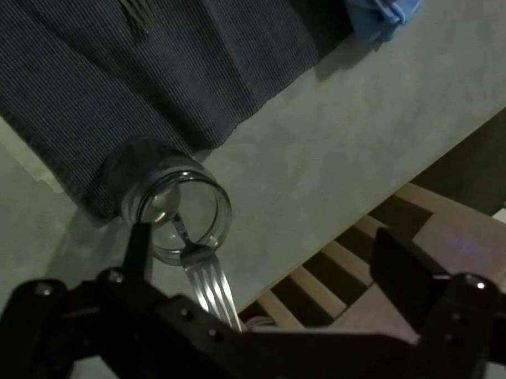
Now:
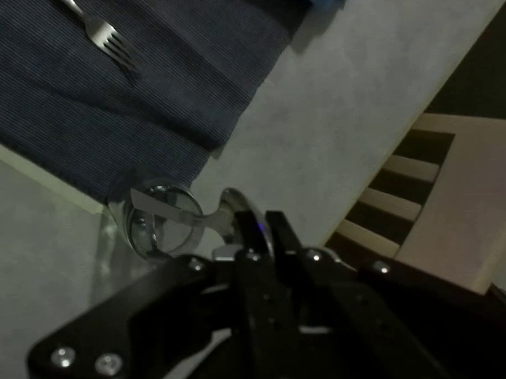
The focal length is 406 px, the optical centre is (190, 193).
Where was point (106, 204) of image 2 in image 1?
[59, 173]
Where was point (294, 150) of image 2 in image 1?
[280, 179]
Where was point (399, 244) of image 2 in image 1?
[347, 306]
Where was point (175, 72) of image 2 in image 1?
[188, 49]
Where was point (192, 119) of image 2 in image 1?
[189, 110]
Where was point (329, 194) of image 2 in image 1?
[297, 236]
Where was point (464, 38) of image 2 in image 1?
[468, 123]
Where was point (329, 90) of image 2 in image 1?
[334, 129]
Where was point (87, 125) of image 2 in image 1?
[65, 73]
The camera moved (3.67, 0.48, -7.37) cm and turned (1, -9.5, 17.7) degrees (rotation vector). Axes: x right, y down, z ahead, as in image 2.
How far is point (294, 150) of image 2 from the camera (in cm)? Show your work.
In image 1: (280, 179)
Lens distortion: small
Corrected for the turn = (280, 179) rotated by (-1, 9.5, -17.7) degrees = (345, 147)
Parallax in x = 345 − 294 = 51 px
Pixels from centre = 345 − 190 = 155 px
Depth = (focal length × move right − pixels from centre × move ahead) / parallax = (406 × 3.67 − 155 × (-7.37)) / 51 = (1490.02 − (-1142.35)) / 51 = 2632.37 / 51 = 51.6 cm
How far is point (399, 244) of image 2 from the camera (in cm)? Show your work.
In image 1: (347, 306)
Lens distortion: small
Corrected for the turn = (347, 306) rotated by (-1, 9.5, -17.7) degrees = (462, 255)
Parallax in x = 462 − 399 = 63 px
Pixels from centre = 462 − 190 = 272 px
Depth = (focal length × move right − pixels from centre × move ahead) / parallax = (406 × 3.67 − 272 × (-7.37)) / 63 = (1490.02 − (-2004.64)) / 63 = 3494.66 / 63 = 55.5 cm
